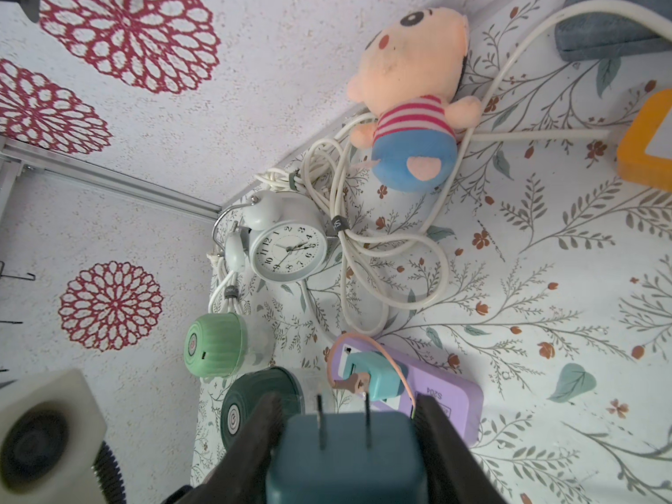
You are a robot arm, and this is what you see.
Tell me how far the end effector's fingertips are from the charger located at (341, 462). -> approximately 17 millimeters
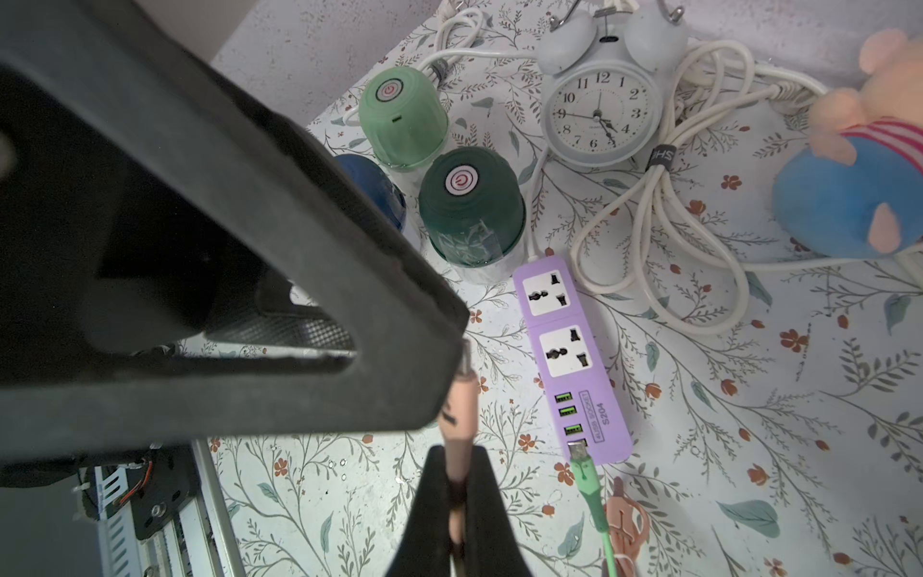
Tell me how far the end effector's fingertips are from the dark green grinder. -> approximately 177 millimeters
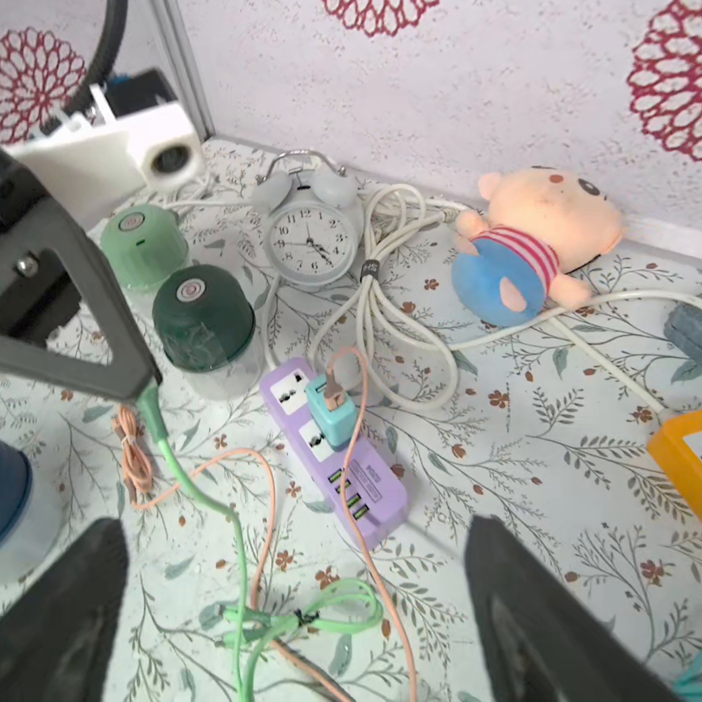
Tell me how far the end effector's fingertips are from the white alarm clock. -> approximately 408 millimeters
